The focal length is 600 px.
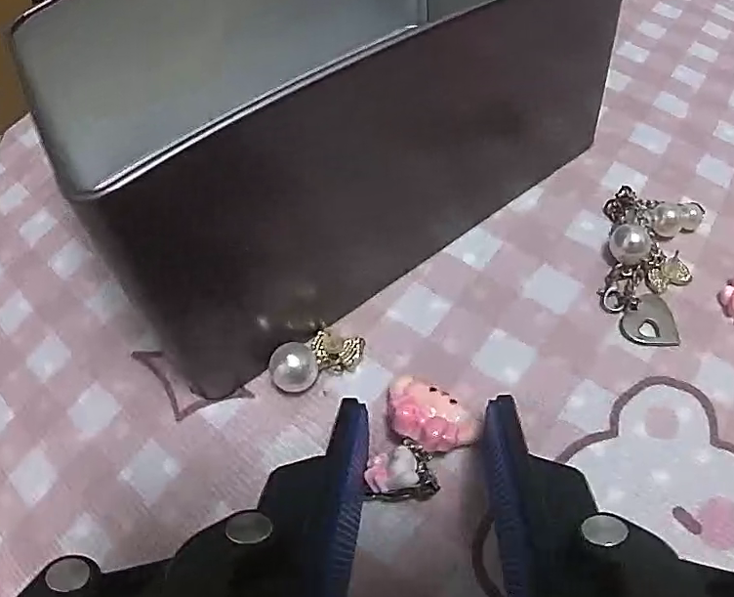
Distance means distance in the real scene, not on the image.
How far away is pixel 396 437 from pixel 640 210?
0.093 m

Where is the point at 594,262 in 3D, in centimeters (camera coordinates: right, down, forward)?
(6.1, -0.9, 15.3)

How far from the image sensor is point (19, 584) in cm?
11.5

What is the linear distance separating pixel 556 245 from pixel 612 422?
52mm

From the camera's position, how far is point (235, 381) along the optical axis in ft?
0.460

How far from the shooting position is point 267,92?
0.678 feet

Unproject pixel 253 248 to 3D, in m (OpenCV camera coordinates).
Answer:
(-0.022, -0.010, 0.116)

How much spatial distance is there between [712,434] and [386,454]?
76 millimetres

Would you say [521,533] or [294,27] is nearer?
[521,533]

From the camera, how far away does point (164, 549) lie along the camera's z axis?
4.73 inches

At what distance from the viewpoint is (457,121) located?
0.421 ft

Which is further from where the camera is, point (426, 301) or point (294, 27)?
point (294, 27)

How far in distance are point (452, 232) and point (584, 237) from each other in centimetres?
3.7

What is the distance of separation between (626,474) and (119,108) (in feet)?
0.573

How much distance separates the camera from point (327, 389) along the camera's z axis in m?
0.140

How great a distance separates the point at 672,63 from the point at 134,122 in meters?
0.199

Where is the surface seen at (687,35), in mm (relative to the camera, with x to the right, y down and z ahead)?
(135, -112, 214)

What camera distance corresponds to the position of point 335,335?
0.481ft

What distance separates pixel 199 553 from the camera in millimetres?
75

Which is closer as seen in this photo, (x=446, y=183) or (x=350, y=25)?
(x=446, y=183)

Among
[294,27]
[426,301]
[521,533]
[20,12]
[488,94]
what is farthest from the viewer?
[20,12]

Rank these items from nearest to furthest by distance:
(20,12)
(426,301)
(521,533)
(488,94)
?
(521,533) → (488,94) → (426,301) → (20,12)

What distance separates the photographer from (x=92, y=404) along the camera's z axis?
142mm
